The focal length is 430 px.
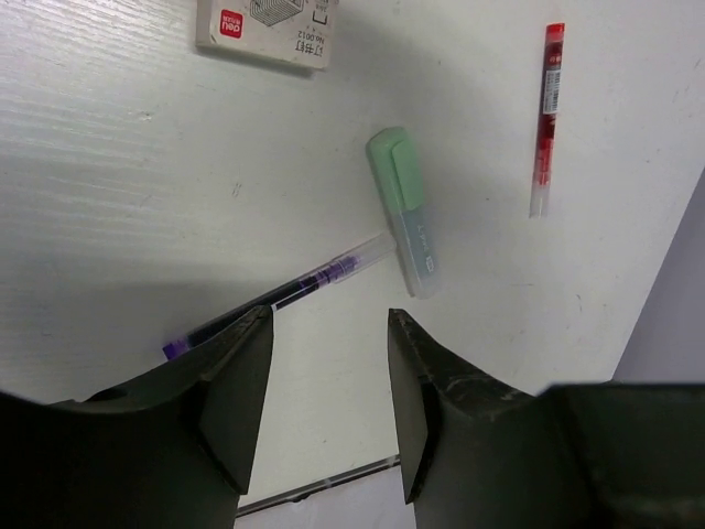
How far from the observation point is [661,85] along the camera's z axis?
41.8 centimetres

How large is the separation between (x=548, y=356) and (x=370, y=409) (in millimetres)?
265

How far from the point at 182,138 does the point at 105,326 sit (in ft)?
0.289

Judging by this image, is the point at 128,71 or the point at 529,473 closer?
the point at 529,473

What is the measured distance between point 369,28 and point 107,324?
0.186m

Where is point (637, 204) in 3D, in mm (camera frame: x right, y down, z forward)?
(333, -73, 486)

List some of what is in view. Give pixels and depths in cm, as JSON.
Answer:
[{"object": "thin purple-tinted pen", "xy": [288, 295], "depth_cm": 23.4}, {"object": "red pen", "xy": [545, 116], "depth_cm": 31.6}, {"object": "small white eraser", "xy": [266, 27], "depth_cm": 16.9}, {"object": "green marker", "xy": [407, 211], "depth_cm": 25.2}]

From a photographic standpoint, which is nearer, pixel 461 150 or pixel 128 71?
pixel 128 71

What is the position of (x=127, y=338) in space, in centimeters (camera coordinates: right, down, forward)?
(-9.9, 3.2, 19.6)

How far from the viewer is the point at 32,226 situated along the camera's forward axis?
159 millimetres

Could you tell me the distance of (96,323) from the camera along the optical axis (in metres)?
0.185

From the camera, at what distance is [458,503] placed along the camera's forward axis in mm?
67

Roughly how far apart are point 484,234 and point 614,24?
19.5cm

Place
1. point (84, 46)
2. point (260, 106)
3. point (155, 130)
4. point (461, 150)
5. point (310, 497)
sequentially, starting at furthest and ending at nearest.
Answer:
point (310, 497) > point (461, 150) > point (260, 106) > point (155, 130) > point (84, 46)

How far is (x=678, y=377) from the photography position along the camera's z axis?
2.063 feet

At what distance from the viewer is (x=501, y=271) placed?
0.363 meters

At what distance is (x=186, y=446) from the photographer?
7.2cm

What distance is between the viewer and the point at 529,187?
1.126 feet
